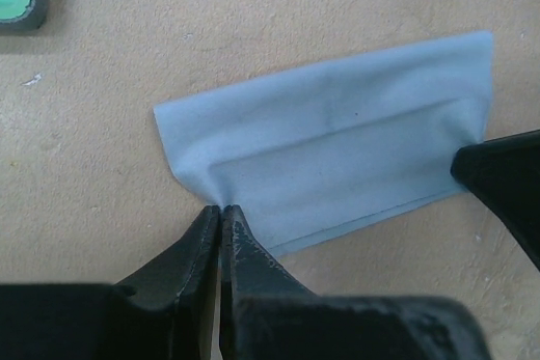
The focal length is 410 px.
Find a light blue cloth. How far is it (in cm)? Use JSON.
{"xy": [327, 148], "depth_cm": 16.0}
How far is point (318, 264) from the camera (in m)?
0.163
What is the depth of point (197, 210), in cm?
15.2
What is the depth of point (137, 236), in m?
0.148
